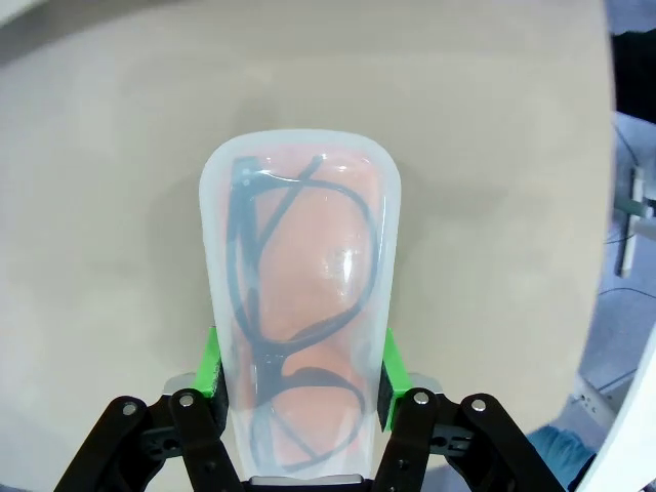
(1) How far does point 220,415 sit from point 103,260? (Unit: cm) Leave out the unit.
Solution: 11.4
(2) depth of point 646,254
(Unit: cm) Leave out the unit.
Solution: 138.2
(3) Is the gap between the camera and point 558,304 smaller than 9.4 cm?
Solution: No.
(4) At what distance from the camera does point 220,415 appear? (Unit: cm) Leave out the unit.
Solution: 10.6
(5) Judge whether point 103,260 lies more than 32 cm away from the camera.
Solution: No.
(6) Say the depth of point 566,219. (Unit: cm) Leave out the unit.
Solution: 19.6
